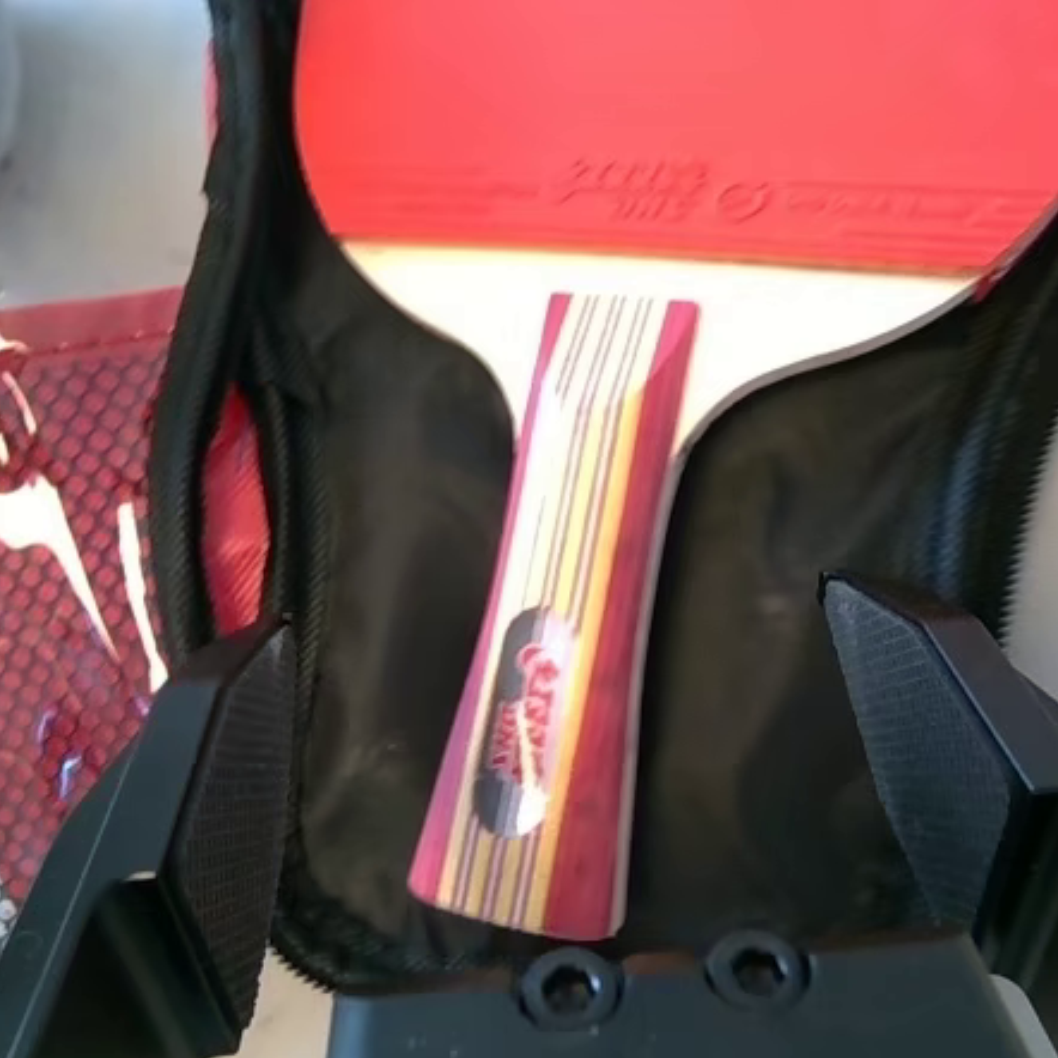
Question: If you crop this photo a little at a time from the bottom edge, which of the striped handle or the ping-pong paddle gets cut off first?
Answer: The striped handle.

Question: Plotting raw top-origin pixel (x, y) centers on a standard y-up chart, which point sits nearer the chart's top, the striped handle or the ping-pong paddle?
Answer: The striped handle.

